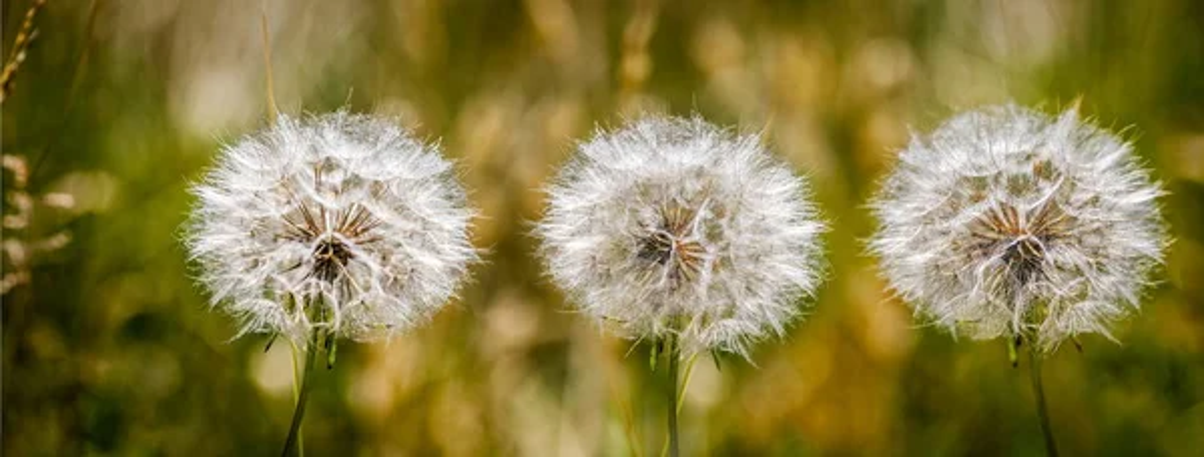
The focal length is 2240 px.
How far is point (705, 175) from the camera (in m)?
0.464
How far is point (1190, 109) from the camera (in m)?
0.579
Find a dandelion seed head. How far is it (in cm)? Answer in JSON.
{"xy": [1020, 227], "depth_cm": 45.9}
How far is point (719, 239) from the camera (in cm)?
45.9
